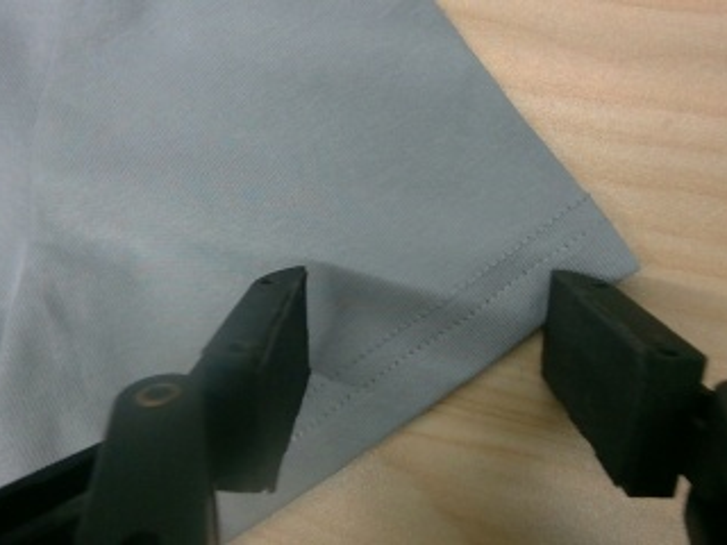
how far away is the sleeve hem at (494, 284) from the surface at (144, 103) roughly 100 mm
What's the distance from my viewpoint to the sleeve hem at (494, 284)? roughly 110 mm
Which of the surface at (516, 373) and the surface at (144, 103) is at the greater distance from the camera? the surface at (144, 103)
I want to know how far the surface at (135, 51) is from the camera. roughly 132 mm
Give me the range from the camera to the surface at (344, 146). roughly 121 mm
